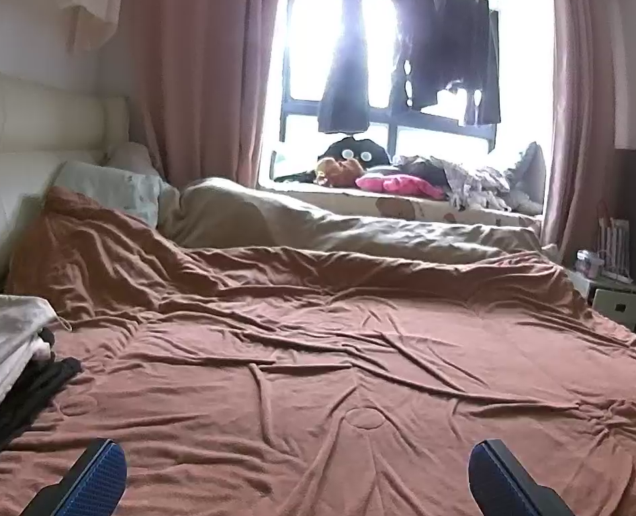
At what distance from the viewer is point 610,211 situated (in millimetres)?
1834

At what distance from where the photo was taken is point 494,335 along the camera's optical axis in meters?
0.881

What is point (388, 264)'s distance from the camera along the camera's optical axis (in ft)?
3.812

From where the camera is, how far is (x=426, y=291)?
3.701 ft

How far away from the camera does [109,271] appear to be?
2.943 feet

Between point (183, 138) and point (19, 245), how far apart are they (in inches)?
39.63

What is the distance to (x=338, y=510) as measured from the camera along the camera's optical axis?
339 millimetres

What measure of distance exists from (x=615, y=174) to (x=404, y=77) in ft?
4.477

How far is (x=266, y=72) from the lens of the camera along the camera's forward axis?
1849 millimetres

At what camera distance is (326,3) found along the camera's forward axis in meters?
2.317

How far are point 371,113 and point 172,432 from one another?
2.465 metres

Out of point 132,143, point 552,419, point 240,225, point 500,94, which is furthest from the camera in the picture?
point 500,94

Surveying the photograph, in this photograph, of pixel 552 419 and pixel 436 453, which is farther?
pixel 552 419

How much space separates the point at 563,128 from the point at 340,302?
64.44 inches

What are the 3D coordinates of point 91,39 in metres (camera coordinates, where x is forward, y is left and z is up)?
(1.377, 0.919, 0.966)

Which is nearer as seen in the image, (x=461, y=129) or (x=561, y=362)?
(x=561, y=362)

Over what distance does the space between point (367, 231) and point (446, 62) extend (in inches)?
57.23

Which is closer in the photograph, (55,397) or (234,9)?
(55,397)

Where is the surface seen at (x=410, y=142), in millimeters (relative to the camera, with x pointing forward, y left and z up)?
(2682, -627, 792)

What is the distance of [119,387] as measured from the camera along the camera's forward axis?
1.754 feet

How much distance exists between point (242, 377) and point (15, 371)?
343 mm

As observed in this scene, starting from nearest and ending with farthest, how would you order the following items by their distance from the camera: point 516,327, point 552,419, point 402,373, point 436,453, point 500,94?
point 436,453, point 552,419, point 402,373, point 516,327, point 500,94

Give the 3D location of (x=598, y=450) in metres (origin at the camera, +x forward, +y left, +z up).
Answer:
(0.441, -0.408, -0.253)
